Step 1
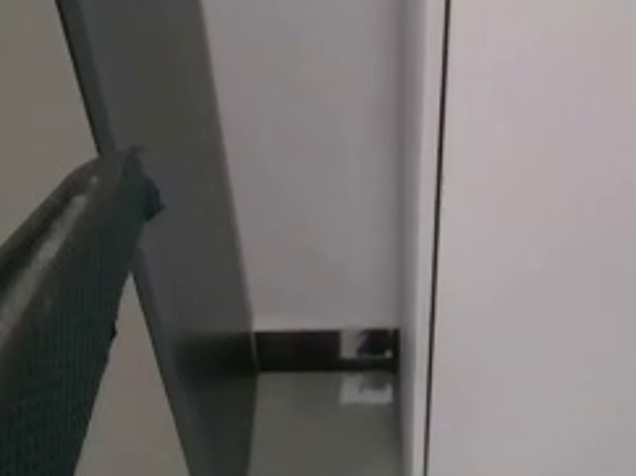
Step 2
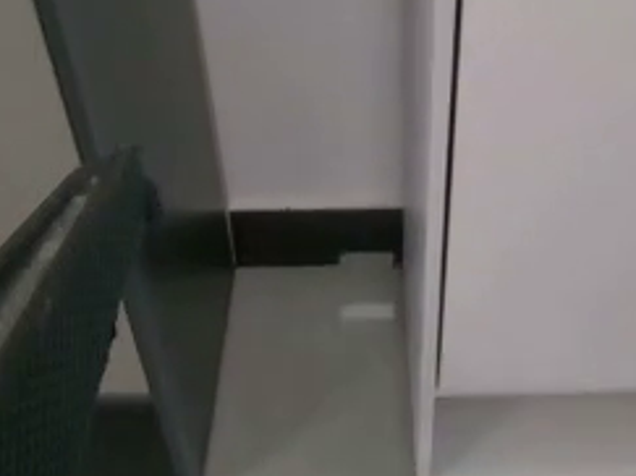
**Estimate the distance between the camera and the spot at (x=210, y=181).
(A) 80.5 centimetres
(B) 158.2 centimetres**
A

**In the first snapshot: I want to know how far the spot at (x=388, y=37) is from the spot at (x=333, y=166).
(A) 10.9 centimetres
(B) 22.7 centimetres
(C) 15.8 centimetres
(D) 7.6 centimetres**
C

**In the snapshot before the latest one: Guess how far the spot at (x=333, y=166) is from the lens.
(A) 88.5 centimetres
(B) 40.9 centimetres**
A

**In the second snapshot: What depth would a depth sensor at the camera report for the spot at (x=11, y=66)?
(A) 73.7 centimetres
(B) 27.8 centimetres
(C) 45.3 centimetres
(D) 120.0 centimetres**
C

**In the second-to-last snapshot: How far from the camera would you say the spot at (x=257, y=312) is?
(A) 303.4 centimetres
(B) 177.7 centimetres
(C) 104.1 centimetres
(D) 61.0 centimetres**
C

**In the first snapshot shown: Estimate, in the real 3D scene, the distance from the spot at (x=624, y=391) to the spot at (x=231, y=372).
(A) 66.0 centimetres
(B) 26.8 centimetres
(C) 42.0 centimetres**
C

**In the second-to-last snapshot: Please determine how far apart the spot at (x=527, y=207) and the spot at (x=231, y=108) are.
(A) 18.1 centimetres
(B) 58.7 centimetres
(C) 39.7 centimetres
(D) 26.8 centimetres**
C

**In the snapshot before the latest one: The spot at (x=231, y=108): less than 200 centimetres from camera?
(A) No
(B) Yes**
B

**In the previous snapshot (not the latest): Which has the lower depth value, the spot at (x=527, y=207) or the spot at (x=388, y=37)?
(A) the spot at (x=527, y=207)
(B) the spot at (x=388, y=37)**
A

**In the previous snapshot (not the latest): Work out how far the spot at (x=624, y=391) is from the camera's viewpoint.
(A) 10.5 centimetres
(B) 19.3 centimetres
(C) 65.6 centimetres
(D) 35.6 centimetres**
C

